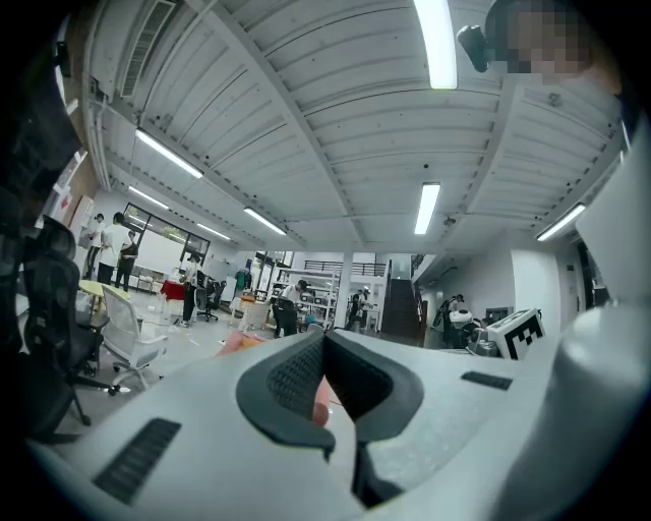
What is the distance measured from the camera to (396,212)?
106.00 inches

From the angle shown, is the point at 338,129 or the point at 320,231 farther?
the point at 320,231

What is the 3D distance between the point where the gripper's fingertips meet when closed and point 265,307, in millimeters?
4490

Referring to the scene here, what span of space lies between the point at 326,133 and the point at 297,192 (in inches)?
51.19

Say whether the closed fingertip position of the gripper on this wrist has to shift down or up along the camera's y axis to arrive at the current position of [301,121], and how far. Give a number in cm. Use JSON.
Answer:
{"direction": "up", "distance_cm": 145.2}

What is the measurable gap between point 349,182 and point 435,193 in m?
1.230

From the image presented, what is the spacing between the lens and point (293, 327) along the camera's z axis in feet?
7.547

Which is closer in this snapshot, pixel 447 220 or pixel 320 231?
pixel 447 220

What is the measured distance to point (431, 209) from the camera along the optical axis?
5.739ft

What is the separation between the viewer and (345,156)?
174.2cm

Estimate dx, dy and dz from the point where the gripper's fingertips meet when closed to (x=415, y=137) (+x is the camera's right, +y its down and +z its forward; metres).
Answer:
(0.987, -1.378, 1.173)

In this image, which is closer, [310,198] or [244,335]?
[244,335]

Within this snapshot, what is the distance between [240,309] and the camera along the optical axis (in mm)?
3543

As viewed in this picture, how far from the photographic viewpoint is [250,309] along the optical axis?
3571mm

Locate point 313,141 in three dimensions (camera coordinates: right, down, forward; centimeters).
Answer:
(-12.4, -132.1, 149.6)

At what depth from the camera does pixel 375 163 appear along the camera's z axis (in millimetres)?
1762

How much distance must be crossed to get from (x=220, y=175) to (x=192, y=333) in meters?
3.016

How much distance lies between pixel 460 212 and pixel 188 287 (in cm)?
538.1

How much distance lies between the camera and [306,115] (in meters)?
1.269

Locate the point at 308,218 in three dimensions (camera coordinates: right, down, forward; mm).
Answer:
(-374, -934, 3496)

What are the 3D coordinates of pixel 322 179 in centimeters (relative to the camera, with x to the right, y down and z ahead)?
(-2.9, -122.9, 223.9)

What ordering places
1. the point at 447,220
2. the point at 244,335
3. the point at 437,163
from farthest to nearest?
the point at 447,220 → the point at 437,163 → the point at 244,335

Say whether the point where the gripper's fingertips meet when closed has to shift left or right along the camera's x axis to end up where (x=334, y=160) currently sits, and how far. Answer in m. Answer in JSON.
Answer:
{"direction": "right", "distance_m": 0.116}

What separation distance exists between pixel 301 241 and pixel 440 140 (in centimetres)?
417.0

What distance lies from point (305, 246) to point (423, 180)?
373.6 centimetres

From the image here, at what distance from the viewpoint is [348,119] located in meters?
1.265

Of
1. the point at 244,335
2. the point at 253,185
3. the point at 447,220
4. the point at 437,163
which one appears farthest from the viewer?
the point at 253,185
